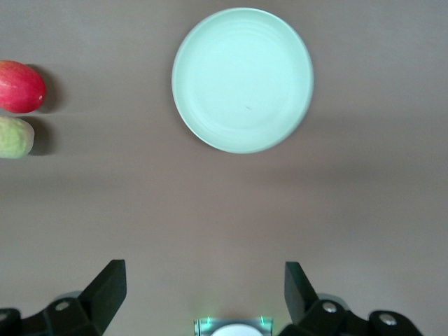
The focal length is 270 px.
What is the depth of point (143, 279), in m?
0.60
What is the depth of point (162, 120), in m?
0.48
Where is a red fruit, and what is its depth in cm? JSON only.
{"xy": [22, 87], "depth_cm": 40.1}
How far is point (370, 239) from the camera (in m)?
0.57
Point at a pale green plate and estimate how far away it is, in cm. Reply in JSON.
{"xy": [241, 83], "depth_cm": 45.9}
